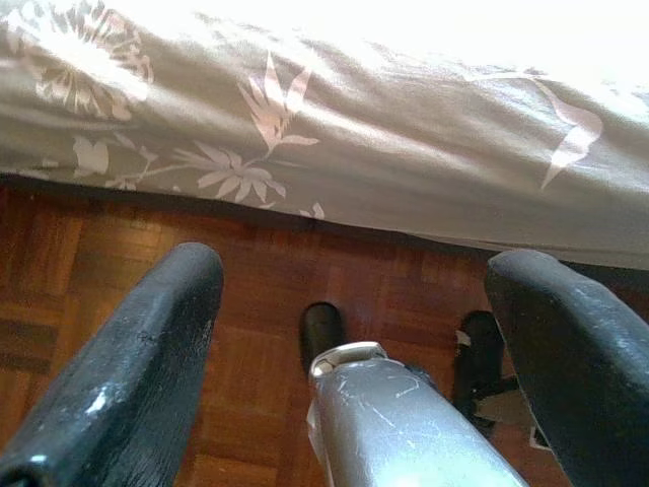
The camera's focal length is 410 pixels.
Report the depth value at the wooden floor near (91,265).
[A] 65.2 centimeters [B] 159.4 centimeters [C] 249.3 centimeters [D] 101.9 centimeters
A
Report the depth value at pixel (607,101).
[A] 24.8 centimeters [B] 90.9 centimeters [C] 47.4 centimeters [D] 12.9 centimeters
A
Report the depth value at pixel (240,125).
[A] 47.4 centimeters [B] 15.9 centimeters [C] 27.5 centimeters
C
Report the depth value at pixel (197,325).
[A] 8.3 centimeters [B] 5.6 centimeters [C] 2.5 centimeters [D] 3.7 centimeters
A
